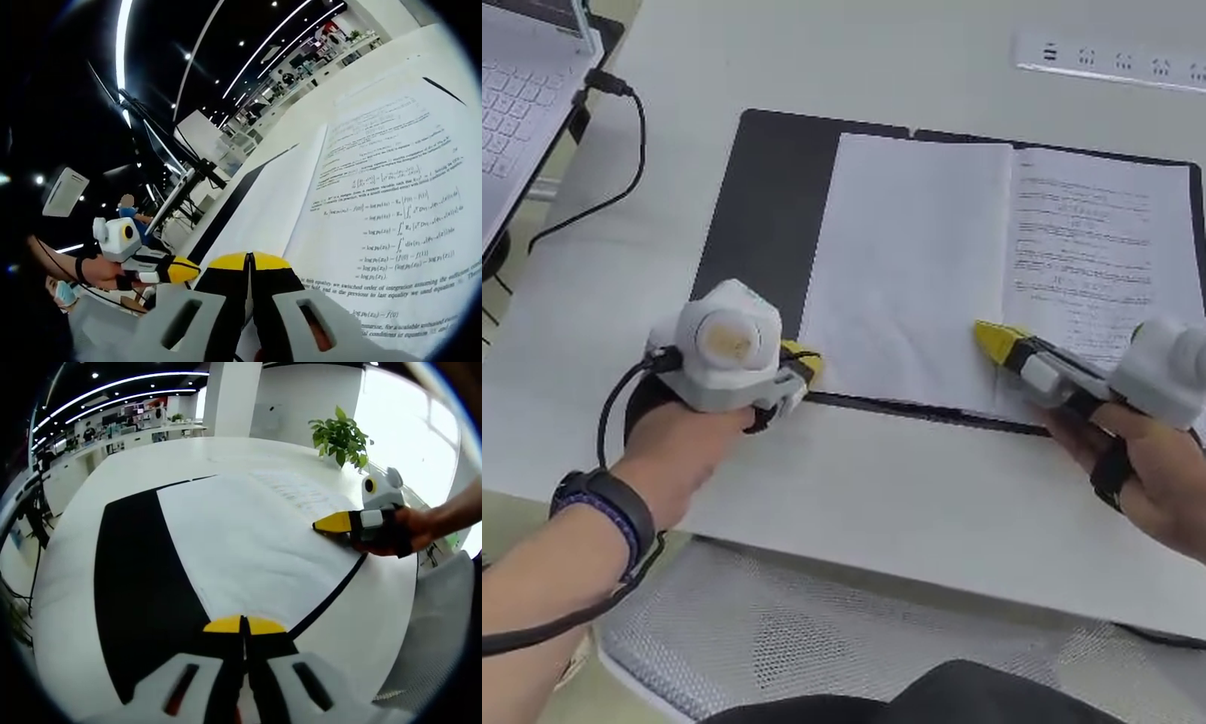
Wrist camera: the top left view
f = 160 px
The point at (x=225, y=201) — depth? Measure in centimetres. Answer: 42.9 cm.
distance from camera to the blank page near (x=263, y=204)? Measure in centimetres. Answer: 22.0 cm.
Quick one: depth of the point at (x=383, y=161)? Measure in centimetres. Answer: 9.0 cm.
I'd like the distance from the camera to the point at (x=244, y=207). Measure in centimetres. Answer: 28.0 cm.
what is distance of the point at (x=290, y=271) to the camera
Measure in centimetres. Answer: 8.1 cm.
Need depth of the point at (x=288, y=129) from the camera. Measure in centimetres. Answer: 47.7 cm.
